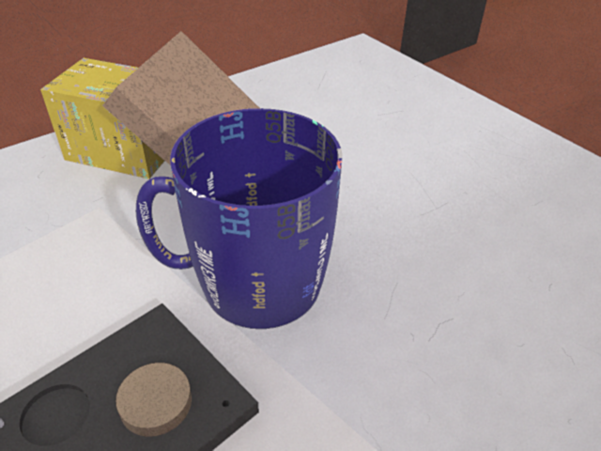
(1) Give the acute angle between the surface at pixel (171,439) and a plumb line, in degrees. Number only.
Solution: 90
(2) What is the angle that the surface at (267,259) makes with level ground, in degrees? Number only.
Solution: 88
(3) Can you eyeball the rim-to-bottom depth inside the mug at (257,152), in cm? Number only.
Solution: 11.0
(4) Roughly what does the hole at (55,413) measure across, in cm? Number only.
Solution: 3.7
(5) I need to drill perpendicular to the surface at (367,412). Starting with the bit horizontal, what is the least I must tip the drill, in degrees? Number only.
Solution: 90
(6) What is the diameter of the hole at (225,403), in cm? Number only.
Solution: 0.4
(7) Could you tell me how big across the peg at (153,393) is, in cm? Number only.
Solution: 4.0
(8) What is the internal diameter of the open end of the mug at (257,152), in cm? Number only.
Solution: 9.4
